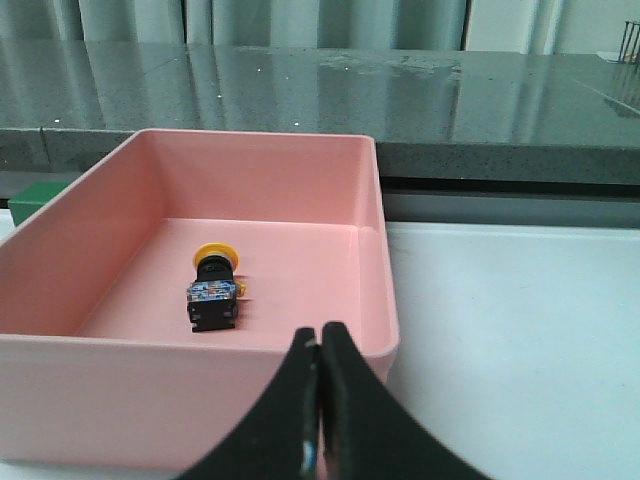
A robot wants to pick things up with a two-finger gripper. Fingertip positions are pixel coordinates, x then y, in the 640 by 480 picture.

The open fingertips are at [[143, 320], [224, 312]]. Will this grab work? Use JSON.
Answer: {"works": false, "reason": "finger_hits_object"}

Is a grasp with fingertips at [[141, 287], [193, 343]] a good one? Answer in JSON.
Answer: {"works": false, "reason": "slips"}

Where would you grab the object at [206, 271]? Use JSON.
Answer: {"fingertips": [[172, 297], [256, 284]]}

